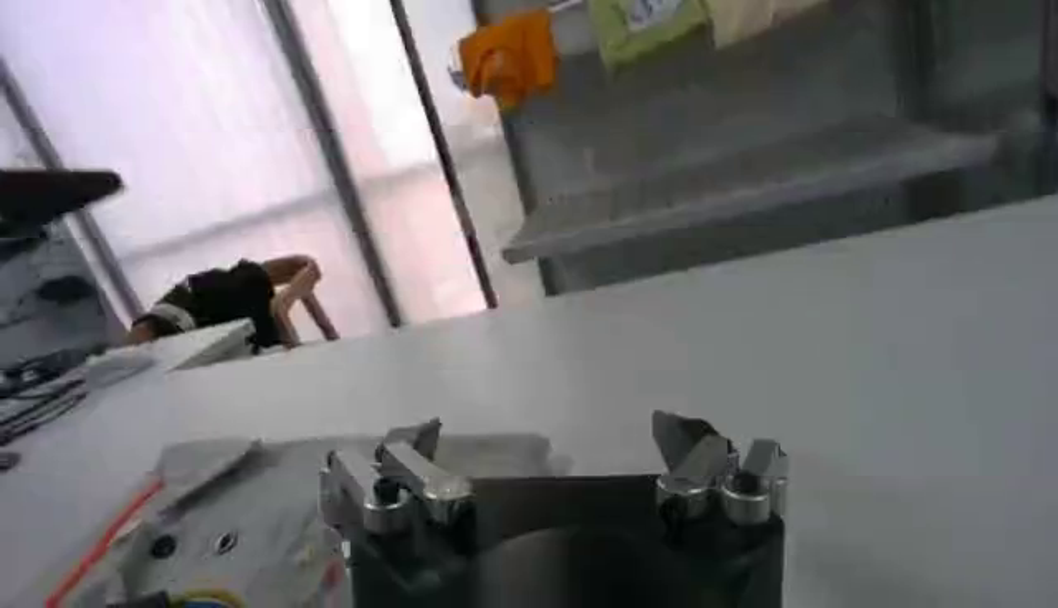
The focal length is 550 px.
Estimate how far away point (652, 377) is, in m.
0.39
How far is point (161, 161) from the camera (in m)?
2.05
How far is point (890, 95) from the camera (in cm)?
121.8
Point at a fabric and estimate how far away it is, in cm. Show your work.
Pixel: (508, 58)
Endpoints: (464, 75), (555, 49)
Size in the image = √((555 - 464)² + (75 - 49)²) = 95 px
Actual size ≈ 18.0 cm
Distance = focal length · actual size / size in the image = 550 · 18.0 / 95 = 104.2 cm
